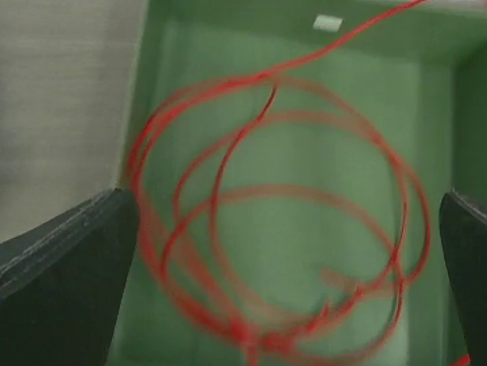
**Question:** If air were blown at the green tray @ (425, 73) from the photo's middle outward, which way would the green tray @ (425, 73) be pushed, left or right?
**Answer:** Right

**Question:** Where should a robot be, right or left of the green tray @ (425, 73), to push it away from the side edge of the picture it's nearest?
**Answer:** Right

